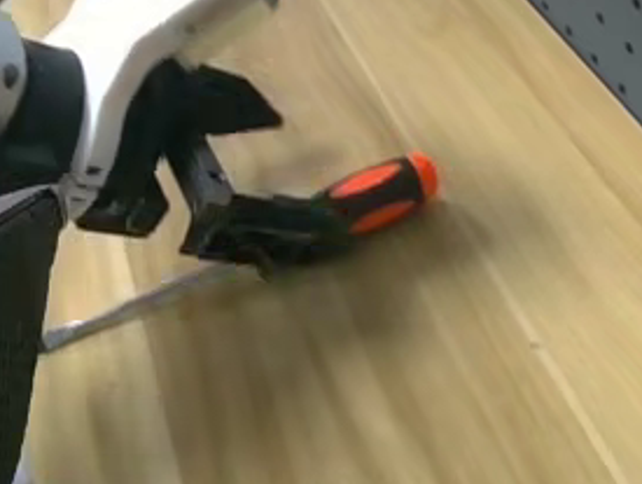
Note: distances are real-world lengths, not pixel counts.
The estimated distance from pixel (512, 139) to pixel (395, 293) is 10 cm.
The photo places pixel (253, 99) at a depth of 34 cm.
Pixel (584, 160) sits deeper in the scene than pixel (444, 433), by 7 cm.
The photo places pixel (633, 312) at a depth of 36 cm.
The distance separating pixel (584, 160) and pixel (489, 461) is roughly 15 cm.
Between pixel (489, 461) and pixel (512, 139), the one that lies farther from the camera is pixel (512, 139).
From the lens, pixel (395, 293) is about 38 cm away.
